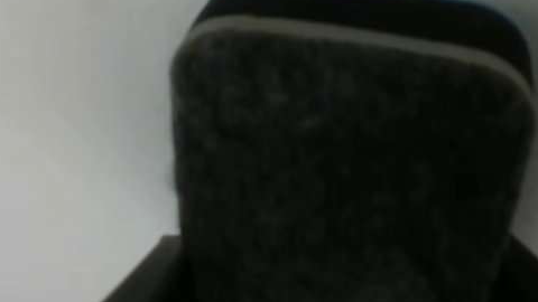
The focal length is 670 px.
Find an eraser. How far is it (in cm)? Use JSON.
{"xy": [350, 194], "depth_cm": 9.4}
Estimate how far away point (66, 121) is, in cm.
12.2
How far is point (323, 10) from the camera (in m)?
0.09
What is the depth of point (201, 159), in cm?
9.5
